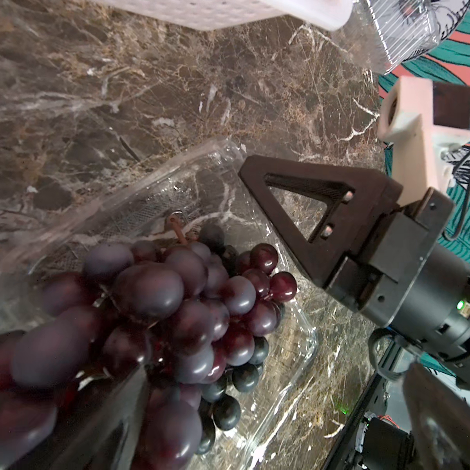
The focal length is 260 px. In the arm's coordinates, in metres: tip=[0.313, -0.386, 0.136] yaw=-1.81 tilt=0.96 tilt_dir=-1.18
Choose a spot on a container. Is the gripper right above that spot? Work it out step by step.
Container: pixel (196, 185)
Spot straight below the gripper: (210, 349)
Gap right in the image: about 0.041 m, ignoring height (the point only appears left of the landing spot because of the viewpoint)
Gap up in the image: about 0.086 m
Image right, in the arm's axes = (cos(yaw), sin(yaw)) = (cos(-1.81), sin(-1.81)) = (-0.237, -0.972)
Image up, in the arm's axes = (-sin(yaw), cos(yaw)) = (0.972, -0.237)
Move = gap right * image right + gap up * image up = 0.041 * (-0.237, -0.972) + 0.086 * (0.972, -0.237) = (0.074, -0.060) m
New position = tip + move = (0.313, -0.386) + (0.074, -0.060) = (0.387, -0.446) m
Length of the move = sqrt(0.074^2 + (-0.060)^2) = 0.095 m
Lined up (within 0.02 m)? 0.095 >= 0.02, so no
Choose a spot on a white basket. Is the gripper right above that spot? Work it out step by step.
White basket: pixel (327, 17)
Spot straight below the gripper: (210, 349)
Gap right in the image: about 0.052 m
Gap up in the image: about 0.160 m
Image right, in the arm's axes = (cos(yaw), sin(yaw)) = (cos(-1.81), sin(-1.81)) = (-0.237, -0.972)
Image up, in the arm's axes = (-sin(yaw), cos(yaw)) = (0.972, -0.237)
Move = gap right * image right + gap up * image up = 0.052 * (-0.237, -0.972) + 0.160 * (0.972, -0.237) = (0.143, -0.088) m
New position = tip + move = (0.313, -0.386) + (0.143, -0.088) = (0.456, -0.474) m
Length of the move = sqrt(0.143^2 + (-0.088)^2) = 0.168 m
Lined up (within 0.02 m)? 0.168 >= 0.02, so no
